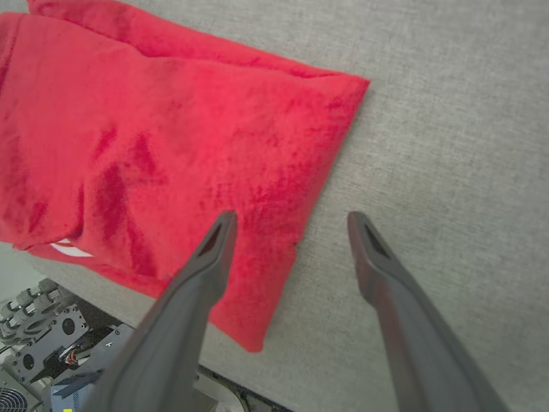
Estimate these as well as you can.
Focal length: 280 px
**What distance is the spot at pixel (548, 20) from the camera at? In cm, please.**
12.7 cm

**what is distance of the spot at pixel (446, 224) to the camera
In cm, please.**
13.6 cm

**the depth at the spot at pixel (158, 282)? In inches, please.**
6.5 in

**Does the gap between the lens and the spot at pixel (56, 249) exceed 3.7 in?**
Yes

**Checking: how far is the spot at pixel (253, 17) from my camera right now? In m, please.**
0.165 m

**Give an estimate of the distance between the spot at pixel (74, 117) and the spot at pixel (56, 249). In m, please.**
0.080 m

